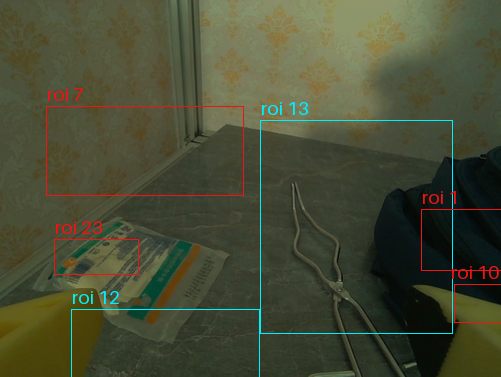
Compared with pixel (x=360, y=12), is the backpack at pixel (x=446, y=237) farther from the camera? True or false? false
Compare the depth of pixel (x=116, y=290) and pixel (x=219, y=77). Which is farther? pixel (x=219, y=77)
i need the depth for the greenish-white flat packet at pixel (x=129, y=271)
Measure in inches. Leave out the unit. 10
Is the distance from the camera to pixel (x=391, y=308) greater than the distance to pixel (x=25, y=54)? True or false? false
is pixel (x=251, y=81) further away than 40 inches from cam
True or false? false
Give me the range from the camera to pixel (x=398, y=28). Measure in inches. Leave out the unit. 16
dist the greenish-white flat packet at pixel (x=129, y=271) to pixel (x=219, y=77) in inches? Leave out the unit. 15
